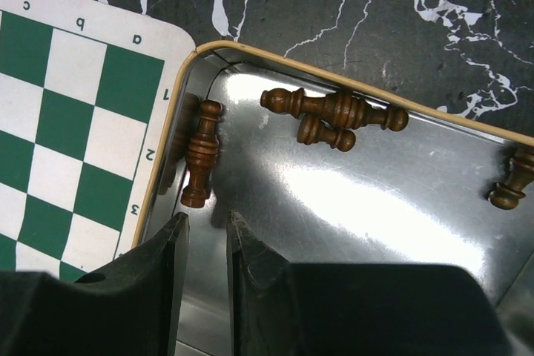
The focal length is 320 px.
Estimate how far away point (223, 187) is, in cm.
18.6
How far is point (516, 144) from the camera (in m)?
0.141
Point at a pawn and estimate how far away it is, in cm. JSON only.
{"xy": [314, 133], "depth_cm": 15.4}
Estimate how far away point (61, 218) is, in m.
0.218
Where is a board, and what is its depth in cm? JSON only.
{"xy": [41, 76], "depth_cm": 19.9}
